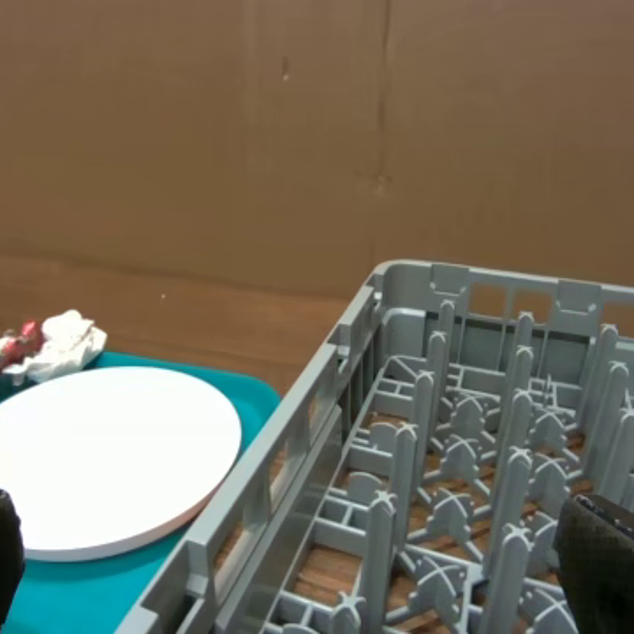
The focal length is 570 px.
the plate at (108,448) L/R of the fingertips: left
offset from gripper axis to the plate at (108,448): 13.0 centimeters left and 18.3 centimeters down
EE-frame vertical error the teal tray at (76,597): 18.7 centimeters down
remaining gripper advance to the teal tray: 13.6 centimeters
